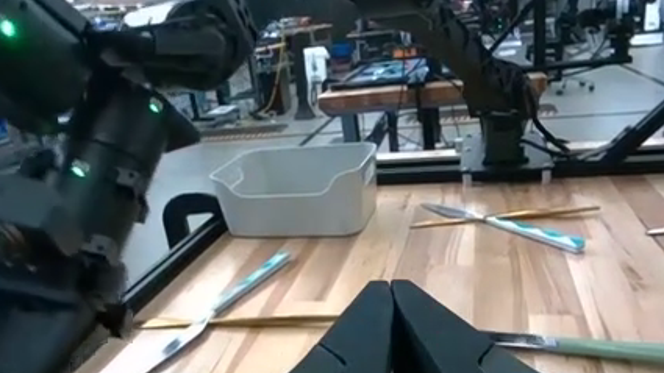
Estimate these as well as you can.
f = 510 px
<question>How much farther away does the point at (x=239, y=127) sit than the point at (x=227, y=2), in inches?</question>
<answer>199.5</answer>
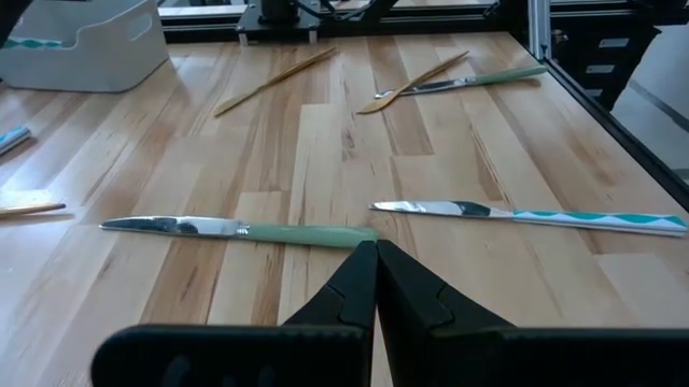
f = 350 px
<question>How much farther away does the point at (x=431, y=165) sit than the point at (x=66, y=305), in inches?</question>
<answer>3.7</answer>
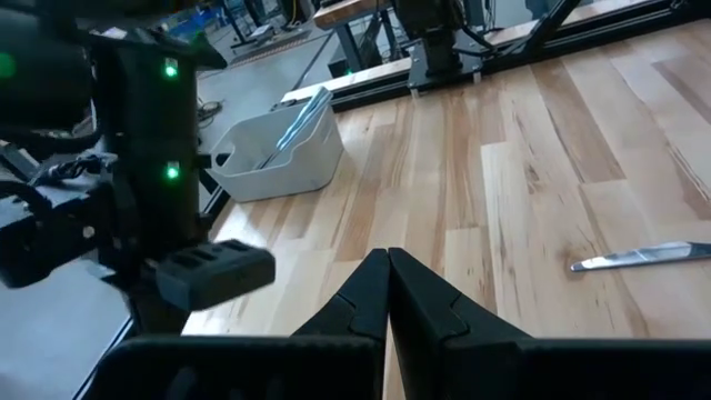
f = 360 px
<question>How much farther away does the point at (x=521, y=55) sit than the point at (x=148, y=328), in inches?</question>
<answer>13.3</answer>
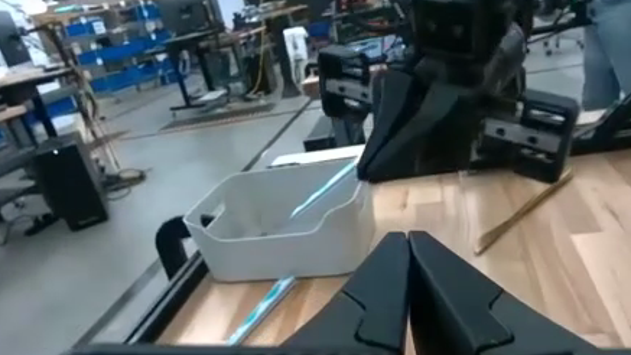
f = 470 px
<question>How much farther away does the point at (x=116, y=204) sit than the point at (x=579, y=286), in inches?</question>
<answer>135.6</answer>
